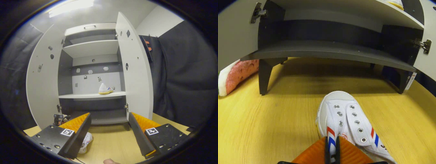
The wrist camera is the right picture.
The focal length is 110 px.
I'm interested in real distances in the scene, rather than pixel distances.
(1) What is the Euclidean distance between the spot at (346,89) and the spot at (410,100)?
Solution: Approximately 26.7 centimetres
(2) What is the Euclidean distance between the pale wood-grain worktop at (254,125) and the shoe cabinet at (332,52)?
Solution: Approximately 22.1 centimetres
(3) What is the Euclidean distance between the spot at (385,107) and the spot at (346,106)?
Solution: Approximately 14.8 centimetres
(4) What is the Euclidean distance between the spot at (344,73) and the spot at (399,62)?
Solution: Approximately 21.5 centimetres
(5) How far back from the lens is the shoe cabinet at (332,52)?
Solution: Approximately 18.2 centimetres
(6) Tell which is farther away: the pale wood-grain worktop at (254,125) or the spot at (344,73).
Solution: The spot at (344,73)
